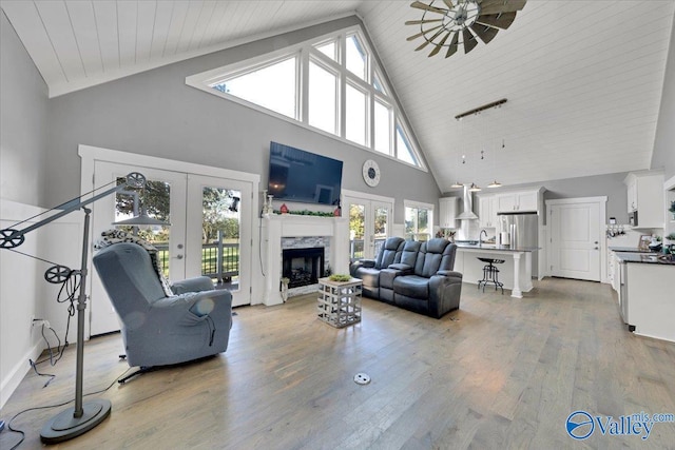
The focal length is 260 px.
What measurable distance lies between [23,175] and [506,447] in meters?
4.09

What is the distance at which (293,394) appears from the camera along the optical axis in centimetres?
196

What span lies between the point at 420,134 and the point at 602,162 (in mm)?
4280

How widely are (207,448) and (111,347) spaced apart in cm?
204

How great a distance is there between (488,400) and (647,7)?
5979 mm

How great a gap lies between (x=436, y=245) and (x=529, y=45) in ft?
13.5

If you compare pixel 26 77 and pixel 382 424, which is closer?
pixel 382 424

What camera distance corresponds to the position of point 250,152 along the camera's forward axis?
418 cm

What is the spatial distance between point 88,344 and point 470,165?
343 inches

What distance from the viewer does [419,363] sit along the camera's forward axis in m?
2.44

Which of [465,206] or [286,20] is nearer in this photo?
[286,20]

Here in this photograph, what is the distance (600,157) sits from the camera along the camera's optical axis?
600 centimetres

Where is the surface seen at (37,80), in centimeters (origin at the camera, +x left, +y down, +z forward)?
(282, -136, 243)

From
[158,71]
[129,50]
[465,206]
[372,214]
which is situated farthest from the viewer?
[465,206]

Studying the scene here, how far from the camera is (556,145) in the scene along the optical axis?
6137 mm

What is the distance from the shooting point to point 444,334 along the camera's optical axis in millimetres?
3100

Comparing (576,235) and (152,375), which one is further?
(576,235)

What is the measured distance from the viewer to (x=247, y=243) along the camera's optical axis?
414 cm

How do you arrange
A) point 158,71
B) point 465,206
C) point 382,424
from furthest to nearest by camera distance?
point 465,206 → point 158,71 → point 382,424

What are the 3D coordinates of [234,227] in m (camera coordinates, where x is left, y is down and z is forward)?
(1.60, 0.03, 4.02)

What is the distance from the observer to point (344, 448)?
1.49 meters

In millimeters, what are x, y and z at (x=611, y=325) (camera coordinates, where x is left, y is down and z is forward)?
(-3619, 1325, 3424)

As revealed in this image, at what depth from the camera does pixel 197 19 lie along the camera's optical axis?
2.97 m
